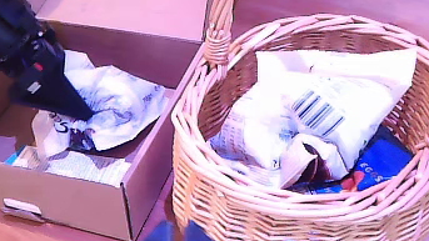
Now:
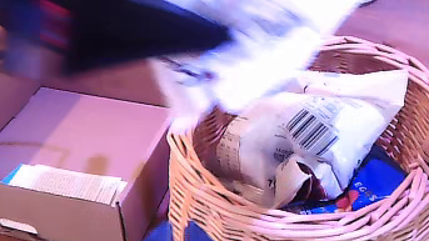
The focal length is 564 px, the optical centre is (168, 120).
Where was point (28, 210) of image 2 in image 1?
[31, 190]
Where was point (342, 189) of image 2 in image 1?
[347, 169]
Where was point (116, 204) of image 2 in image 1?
[121, 185]
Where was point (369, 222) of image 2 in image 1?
[375, 203]
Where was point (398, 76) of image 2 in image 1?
[406, 56]
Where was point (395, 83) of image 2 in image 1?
[403, 62]
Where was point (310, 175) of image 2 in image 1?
[316, 155]
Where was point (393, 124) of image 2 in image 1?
[399, 105]
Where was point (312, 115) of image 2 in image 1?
[318, 95]
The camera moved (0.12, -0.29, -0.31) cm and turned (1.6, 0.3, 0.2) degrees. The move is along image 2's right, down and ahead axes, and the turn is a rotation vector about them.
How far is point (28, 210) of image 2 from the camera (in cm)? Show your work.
In image 1: (31, 190)
Lens distortion: small
With the camera's turn undone = (31, 190) rotated by (-1.6, -0.3, -0.2) degrees = (28, 207)
Shift in y = 207 - 210 = -3 px, too small to triangulate
Estimated depth ≈ 43.9 cm
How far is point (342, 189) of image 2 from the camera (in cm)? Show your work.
In image 1: (347, 169)
Lens distortion: small
With the camera's turn undone = (347, 169) rotated by (-1.6, -0.3, -0.2) degrees = (344, 184)
Shift in y = 184 - 189 = -5 px, too small to triangulate
Estimated depth ≈ 39.0 cm
